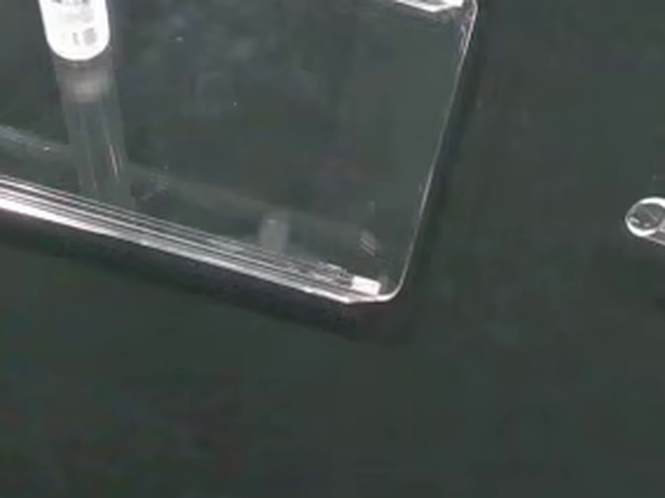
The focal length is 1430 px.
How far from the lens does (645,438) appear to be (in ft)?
1.185

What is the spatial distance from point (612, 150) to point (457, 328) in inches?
2.70

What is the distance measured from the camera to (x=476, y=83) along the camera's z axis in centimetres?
39.2

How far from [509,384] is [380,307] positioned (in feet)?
0.126

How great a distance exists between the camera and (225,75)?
38.4 cm

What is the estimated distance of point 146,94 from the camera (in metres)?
0.380

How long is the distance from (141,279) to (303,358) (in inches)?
1.78

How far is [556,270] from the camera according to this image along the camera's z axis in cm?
37.5

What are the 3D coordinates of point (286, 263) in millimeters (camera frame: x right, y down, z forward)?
(-12, 4, 368)

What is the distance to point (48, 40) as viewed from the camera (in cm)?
38.3

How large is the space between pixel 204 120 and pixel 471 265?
0.080 m

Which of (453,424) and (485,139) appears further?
(485,139)

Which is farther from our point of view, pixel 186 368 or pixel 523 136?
pixel 523 136

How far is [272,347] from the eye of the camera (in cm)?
36.1

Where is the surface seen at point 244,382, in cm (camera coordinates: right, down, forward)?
(-2.2, 3.3, 35.8)

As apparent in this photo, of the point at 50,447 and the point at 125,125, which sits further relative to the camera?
the point at 125,125

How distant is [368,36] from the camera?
393 mm

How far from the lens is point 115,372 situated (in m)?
0.356

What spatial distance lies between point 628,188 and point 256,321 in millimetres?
108

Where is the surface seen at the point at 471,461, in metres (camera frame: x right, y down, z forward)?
(0.035, 0.053, 0.356)

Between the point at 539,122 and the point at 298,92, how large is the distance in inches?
2.63
